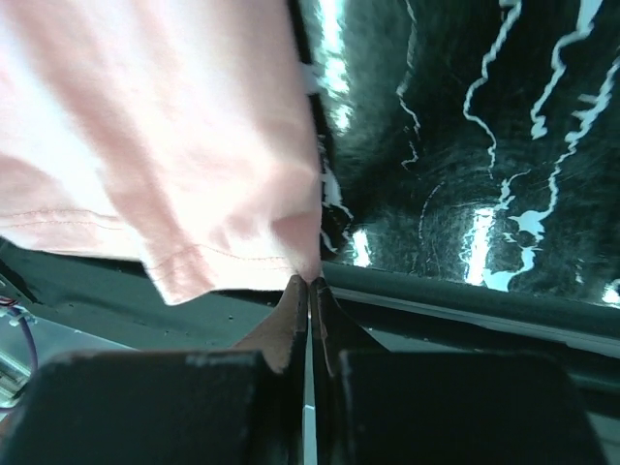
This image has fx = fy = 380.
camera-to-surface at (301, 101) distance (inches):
4.5
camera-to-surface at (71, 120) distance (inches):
5.8
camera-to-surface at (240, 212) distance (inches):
6.0
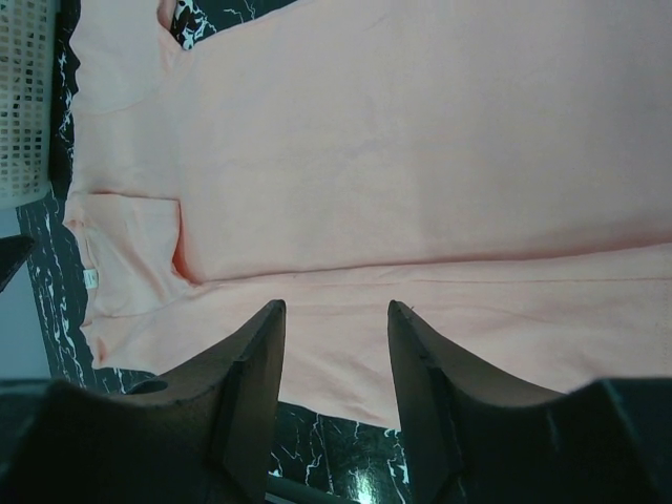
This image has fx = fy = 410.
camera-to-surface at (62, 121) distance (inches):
21.1
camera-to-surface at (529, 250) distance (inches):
9.6
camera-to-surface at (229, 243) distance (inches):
15.2
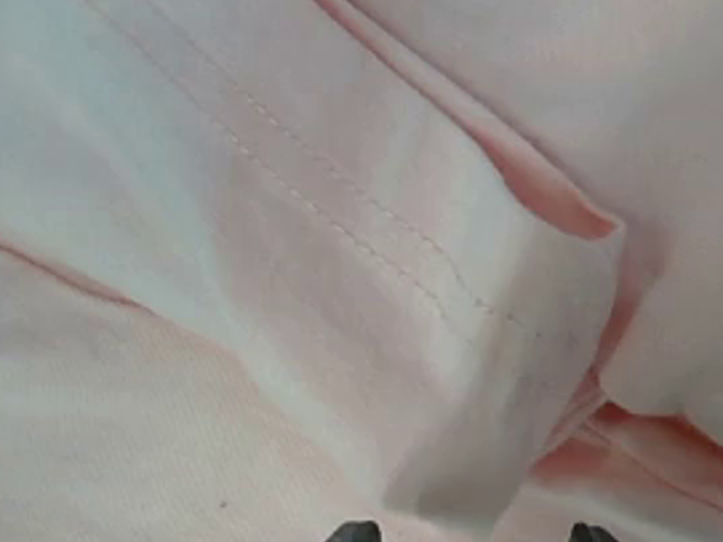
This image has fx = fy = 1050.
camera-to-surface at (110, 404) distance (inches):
8.5
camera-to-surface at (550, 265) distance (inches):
6.2
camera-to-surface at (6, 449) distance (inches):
9.0
